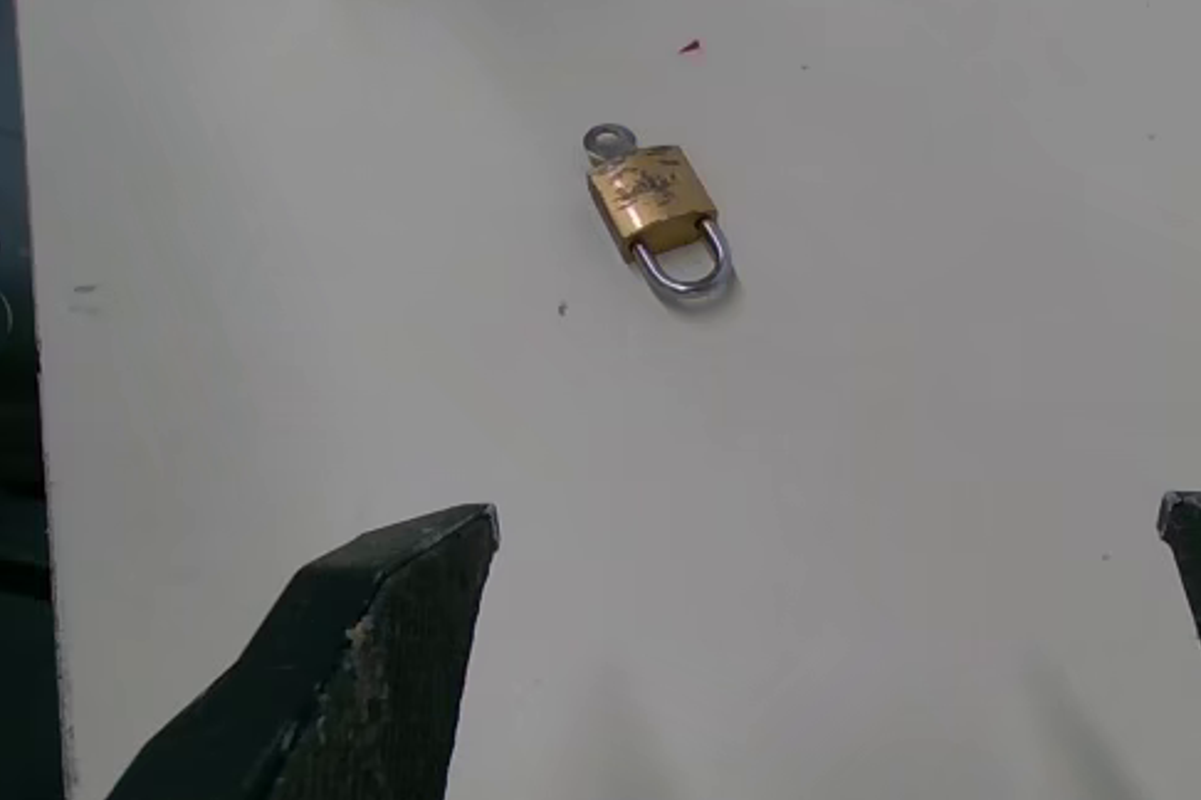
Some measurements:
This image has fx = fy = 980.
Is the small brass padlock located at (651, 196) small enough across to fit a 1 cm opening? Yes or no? No
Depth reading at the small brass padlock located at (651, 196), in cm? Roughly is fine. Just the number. 22
